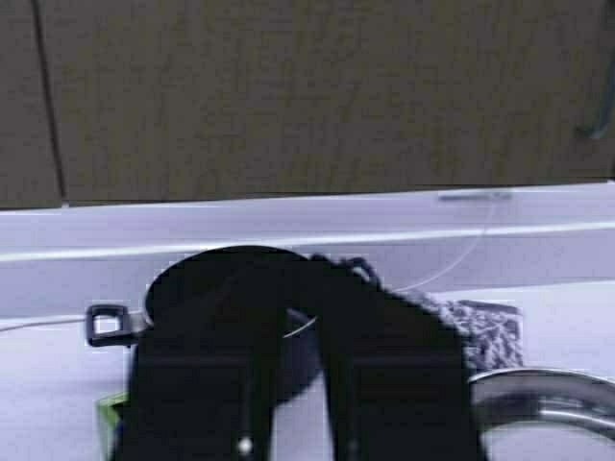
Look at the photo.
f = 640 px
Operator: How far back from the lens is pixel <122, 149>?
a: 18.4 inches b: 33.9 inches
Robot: a
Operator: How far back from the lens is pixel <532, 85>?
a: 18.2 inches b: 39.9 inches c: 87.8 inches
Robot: a
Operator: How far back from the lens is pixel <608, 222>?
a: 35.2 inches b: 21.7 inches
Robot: a
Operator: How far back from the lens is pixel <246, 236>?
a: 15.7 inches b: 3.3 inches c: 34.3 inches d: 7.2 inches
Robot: c
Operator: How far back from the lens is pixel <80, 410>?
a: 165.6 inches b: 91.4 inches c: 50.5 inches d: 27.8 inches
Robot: d
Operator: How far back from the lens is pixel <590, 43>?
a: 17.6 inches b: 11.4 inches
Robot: a
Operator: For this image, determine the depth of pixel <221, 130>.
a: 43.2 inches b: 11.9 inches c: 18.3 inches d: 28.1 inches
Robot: c
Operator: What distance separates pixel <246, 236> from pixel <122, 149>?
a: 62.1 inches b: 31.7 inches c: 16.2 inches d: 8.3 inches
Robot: c
